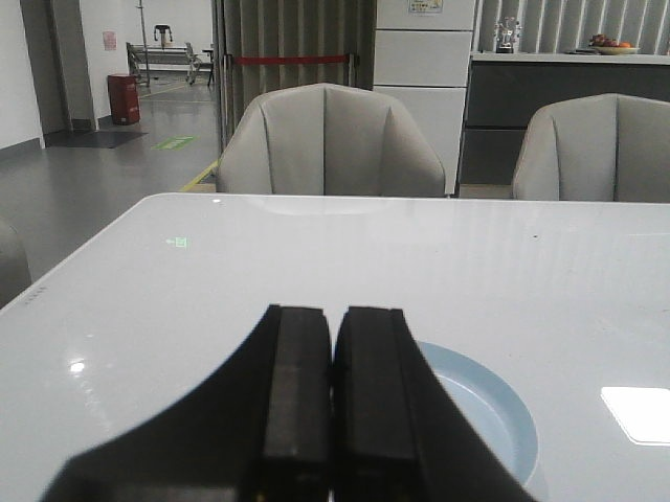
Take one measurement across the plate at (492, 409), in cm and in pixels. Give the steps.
Physical size ≈ 11.5 cm
Edges: (449, 349), (535, 464)
Size in pixels = √((535 - 449)² + (464 - 349)²) = 144 px
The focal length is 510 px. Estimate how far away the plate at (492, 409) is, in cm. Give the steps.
Distance = focal length × physical size / size in pixels = 510 × 11.5 / 144 = 40.7 cm
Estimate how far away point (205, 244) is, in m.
0.700
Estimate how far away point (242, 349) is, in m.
0.096
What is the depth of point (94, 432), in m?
0.364
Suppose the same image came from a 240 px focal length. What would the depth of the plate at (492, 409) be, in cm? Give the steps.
Distance = focal length × physical size / size in pixels = 240 × 11.5 / 144 = 19.2 cm
